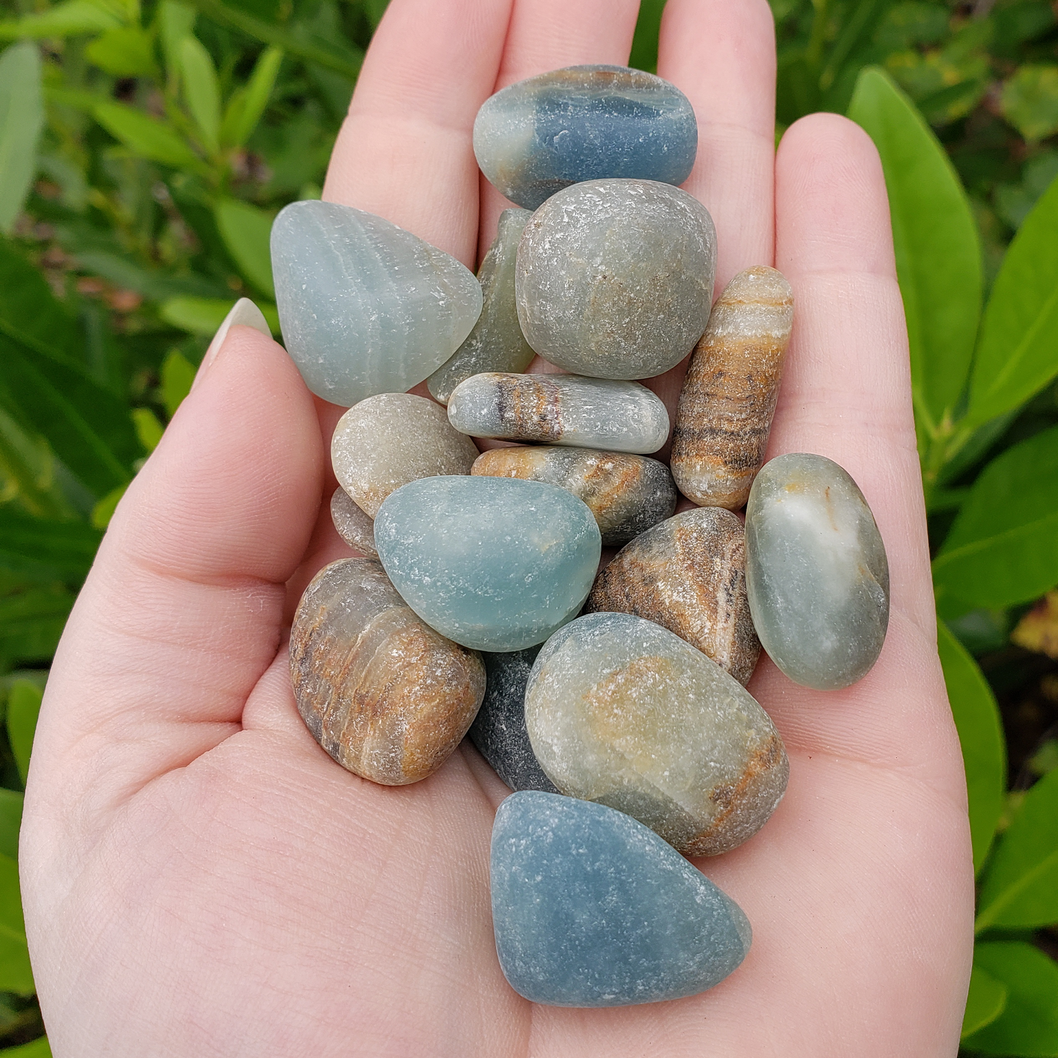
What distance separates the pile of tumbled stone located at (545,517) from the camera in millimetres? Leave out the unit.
166
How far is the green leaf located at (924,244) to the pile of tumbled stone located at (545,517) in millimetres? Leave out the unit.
83
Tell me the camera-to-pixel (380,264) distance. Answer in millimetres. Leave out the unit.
185
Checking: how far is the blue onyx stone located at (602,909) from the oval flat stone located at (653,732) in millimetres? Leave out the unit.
19
